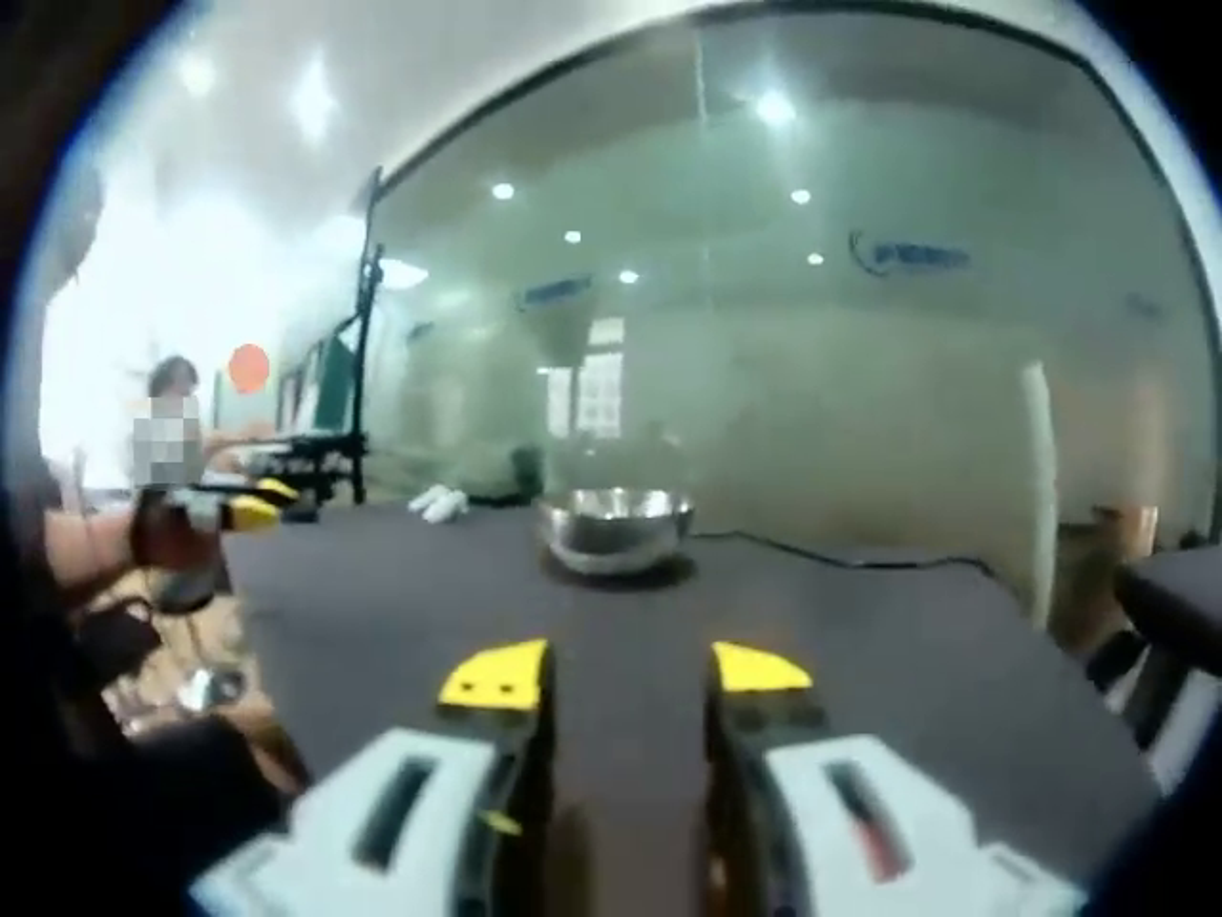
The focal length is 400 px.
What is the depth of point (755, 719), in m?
0.066
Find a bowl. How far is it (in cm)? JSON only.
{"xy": [613, 528], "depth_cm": 41.6}
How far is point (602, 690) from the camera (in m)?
0.240
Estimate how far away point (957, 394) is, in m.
0.514
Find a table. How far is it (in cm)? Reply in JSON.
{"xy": [881, 612], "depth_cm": 34.0}
